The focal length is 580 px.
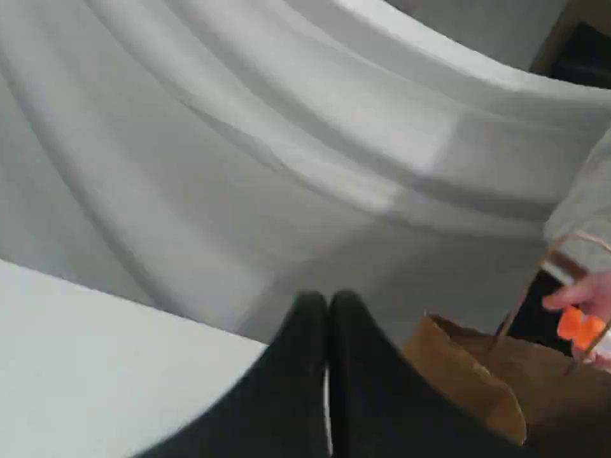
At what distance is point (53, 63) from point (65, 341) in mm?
657

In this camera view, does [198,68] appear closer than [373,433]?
No

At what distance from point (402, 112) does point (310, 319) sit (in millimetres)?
881

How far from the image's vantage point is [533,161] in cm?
94.9

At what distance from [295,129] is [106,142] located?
0.368 meters

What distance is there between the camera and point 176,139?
1060mm

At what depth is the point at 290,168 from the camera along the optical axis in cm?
101.1

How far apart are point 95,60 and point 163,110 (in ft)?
0.500

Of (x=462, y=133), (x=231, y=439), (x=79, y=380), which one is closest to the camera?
(x=231, y=439)

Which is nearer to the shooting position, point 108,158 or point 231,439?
point 231,439

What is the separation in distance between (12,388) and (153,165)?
617 millimetres

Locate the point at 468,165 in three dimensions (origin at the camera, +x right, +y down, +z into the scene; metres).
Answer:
(0.270, -0.105, 0.955)

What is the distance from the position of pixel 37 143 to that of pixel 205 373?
699 mm

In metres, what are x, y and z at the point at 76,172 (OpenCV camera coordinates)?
(-0.433, -0.108, 1.139)

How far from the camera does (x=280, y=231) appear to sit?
106.0 cm

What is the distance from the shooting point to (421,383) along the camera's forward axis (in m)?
0.082

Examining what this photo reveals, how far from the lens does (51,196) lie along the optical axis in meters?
1.173

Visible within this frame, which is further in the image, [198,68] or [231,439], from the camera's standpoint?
[198,68]

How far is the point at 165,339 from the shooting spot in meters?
0.691

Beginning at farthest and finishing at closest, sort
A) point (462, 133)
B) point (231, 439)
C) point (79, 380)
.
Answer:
point (462, 133) > point (79, 380) > point (231, 439)

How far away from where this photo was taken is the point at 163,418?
1.877 ft

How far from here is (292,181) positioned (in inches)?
40.20

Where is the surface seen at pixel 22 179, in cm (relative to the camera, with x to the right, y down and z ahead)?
(-54.5, -9.6, 117.0)
